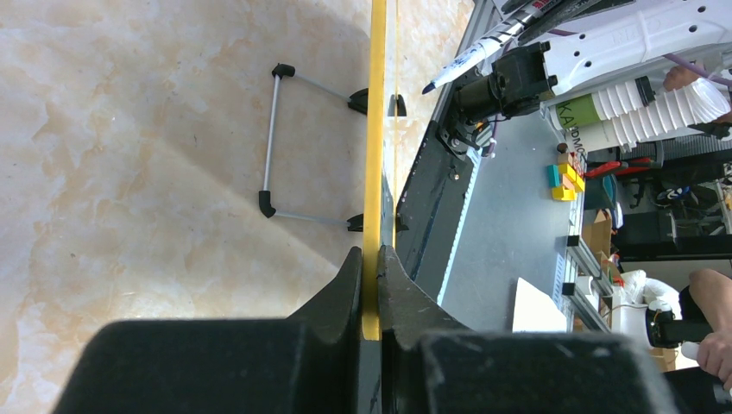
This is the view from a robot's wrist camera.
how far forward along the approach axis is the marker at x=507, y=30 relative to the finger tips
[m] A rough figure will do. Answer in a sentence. Along the gripper's pointing direction, the marker at x=507, y=30 lies ahead of the fingertips by 0.10 metres.
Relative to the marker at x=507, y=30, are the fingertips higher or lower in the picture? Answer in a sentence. In the picture, the fingertips appear lower than the marker at x=507, y=30.
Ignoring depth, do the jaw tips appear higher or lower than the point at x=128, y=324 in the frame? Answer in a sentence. The jaw tips are higher in the frame.
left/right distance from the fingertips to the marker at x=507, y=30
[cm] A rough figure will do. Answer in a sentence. The side offset from the fingertips to the marker at x=507, y=30 works out to 7 centimetres to the right.
